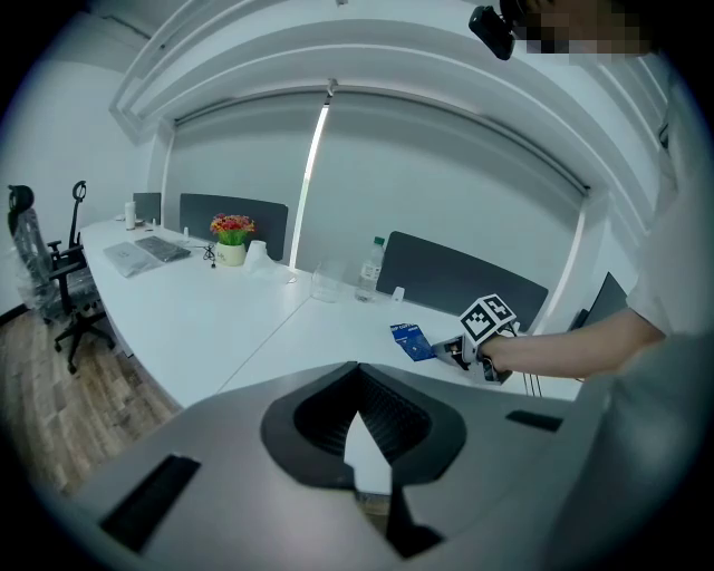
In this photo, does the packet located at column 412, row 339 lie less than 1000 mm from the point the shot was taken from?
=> yes
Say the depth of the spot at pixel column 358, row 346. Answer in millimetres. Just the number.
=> 363
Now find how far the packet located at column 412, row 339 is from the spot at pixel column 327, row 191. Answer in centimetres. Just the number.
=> 82
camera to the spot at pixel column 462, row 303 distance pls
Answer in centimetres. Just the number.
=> 60
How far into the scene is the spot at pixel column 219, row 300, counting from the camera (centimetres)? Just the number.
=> 36
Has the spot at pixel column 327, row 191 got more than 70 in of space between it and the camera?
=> no
